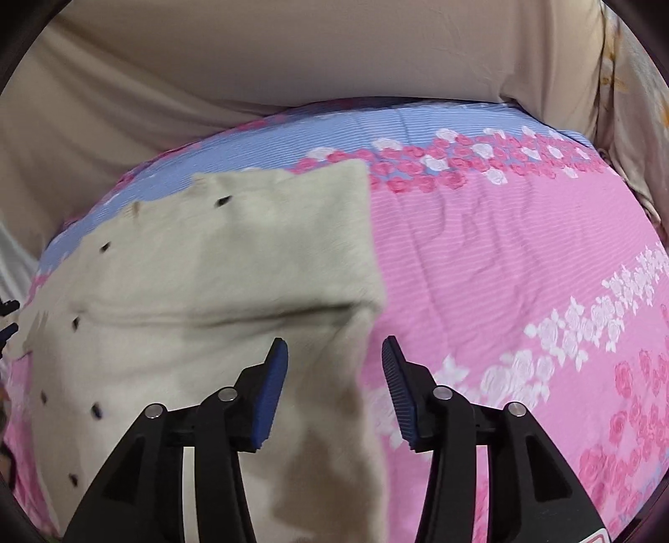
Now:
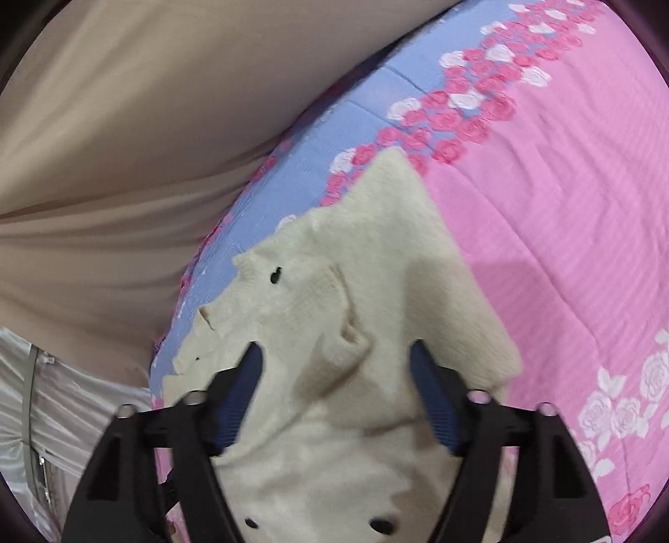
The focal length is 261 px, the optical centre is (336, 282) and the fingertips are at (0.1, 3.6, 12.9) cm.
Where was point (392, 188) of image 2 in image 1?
[346, 183]
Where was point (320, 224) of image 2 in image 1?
[280, 180]
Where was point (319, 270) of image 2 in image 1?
[261, 209]
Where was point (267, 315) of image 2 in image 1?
[195, 228]
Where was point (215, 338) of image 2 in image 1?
[135, 232]
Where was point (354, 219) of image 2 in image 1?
[307, 189]
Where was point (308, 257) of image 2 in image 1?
[258, 198]
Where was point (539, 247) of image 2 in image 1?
[427, 264]
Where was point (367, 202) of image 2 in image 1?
[323, 183]
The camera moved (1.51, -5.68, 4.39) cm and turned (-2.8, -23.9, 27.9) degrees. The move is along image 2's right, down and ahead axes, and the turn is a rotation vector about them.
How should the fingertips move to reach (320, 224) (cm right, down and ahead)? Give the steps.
In image 1: (280, 180)
Lens distortion: too large to triangulate
Depth by eye ~ 20.5 cm
Right of the camera = (x - centre x) * depth / focal length = (320 - 336) * 20.5 / 261 = -1.3 cm
Down from the camera = (y - centre y) * depth / focal length = (224 - 282) * 20.5 / 261 = -4.6 cm
From the fingertips = (right, down, depth) - fingertips = (-1.3, -4.6, 20.5) - (0.1, 3.6, 12.9) = (-1.4, -8.2, 7.6) cm
Would closing now pinch that exact spot? no
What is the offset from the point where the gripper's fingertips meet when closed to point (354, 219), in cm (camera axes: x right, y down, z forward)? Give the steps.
In image 1: (307, 189)
Lens distortion: too large to triangulate
Depth by eye ~ 18.2 cm
Right of the camera = (x - centre x) * depth / focal length = (354 - 336) * 18.2 / 261 = 1.3 cm
Down from the camera = (y - centre y) * depth / focal length = (219 - 282) * 18.2 / 261 = -4.4 cm
From the fingertips = (right, down, depth) - fingertips = (1.3, -4.4, 18.2) - (0.1, 3.6, 12.9) = (1.2, -8.0, 5.3) cm
Would closing now pinch that exact spot? no
